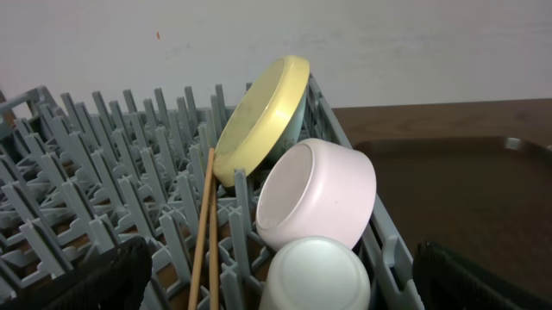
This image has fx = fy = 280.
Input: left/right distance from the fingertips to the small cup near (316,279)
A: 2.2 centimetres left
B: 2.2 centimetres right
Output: B: 2.2 centimetres right
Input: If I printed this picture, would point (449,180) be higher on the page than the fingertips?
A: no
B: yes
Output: B: yes
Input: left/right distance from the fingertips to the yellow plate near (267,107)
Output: 1.0 centimetres left
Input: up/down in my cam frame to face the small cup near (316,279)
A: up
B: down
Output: B: down
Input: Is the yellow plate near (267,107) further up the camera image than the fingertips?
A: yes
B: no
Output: A: yes
